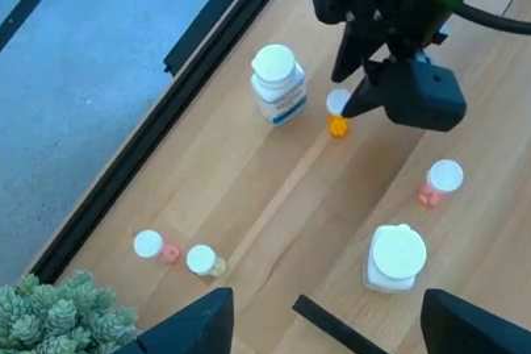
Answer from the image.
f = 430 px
Prompt: Give me the longest visible dimension of the white medicine bottle at (279, 80). [metres]
Response: Approximately 0.083 meters.

Prompt: Jaw opening for the white cap at (398, 254)? [metres]
Response: Approximately 0.039 meters.

Prompt: Would the white medicine bottle at (279, 80) go between two walls 0.1 meters apart? Reply YES or NO.
Response: YES.

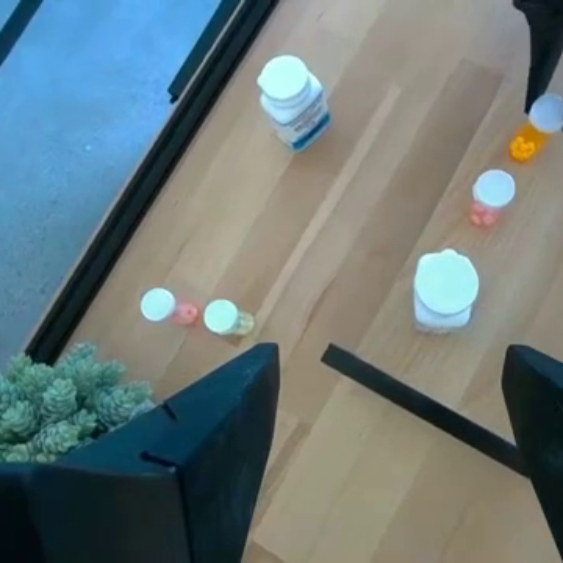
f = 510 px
Prompt: Give me the longest visible dimension of the small white-capped bottle at (294, 96). [metres]
Response: Approximately 0.083 meters.

Prompt: Jaw opening for the small white-capped bottle at (294, 96)? [metres]
Response: Approximately 0.050 meters.

